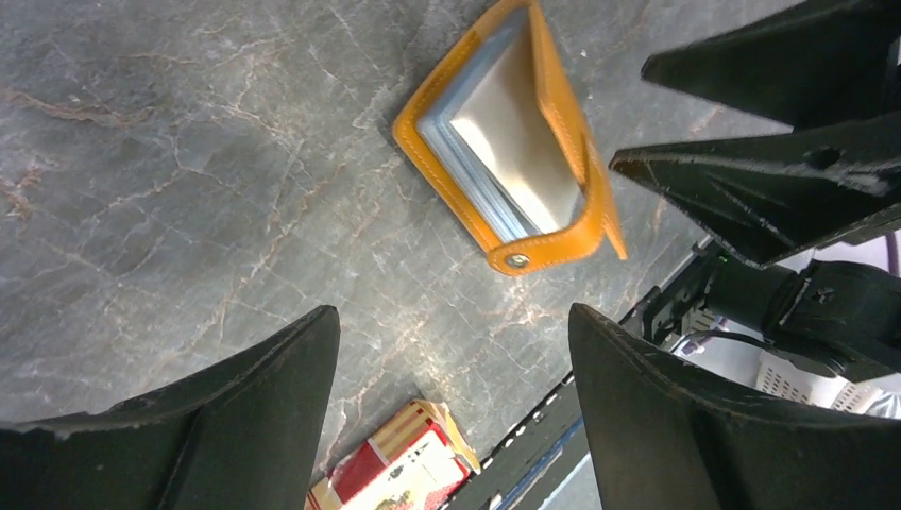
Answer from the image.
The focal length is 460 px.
the card holder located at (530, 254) L-R distance from jaws	right by 1.3 inches
remaining stroke from the fingertips to the card holder	1.5 inches
